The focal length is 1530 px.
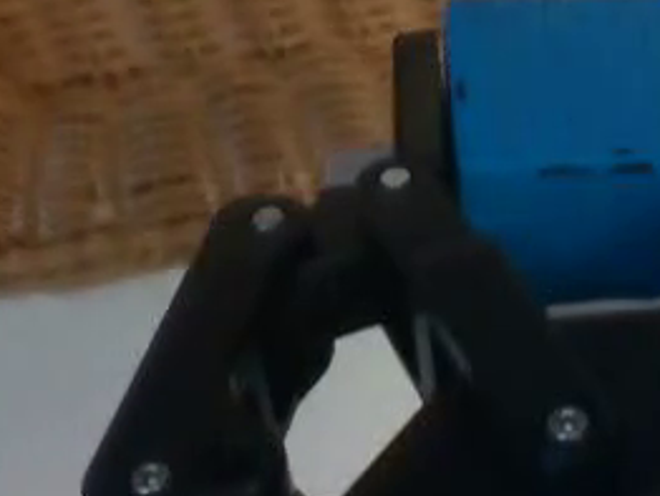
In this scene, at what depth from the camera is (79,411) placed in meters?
0.494

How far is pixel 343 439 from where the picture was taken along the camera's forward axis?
50.9cm

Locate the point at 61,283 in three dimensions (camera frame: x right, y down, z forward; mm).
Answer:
(-67, 9, 386)

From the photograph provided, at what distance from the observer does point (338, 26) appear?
1.361 feet

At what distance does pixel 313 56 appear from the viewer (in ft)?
1.360

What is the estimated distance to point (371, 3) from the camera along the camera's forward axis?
0.412m

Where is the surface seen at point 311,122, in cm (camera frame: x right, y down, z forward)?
(-0.5, -3.3, 39.7)

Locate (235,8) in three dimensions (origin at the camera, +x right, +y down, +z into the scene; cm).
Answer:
(-2.5, -6.3, 41.1)

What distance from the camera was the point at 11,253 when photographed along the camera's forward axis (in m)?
0.383

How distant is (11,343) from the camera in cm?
47.7

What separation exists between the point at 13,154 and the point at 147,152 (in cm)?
3.5

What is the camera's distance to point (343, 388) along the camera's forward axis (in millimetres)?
497

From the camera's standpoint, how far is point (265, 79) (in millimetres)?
411
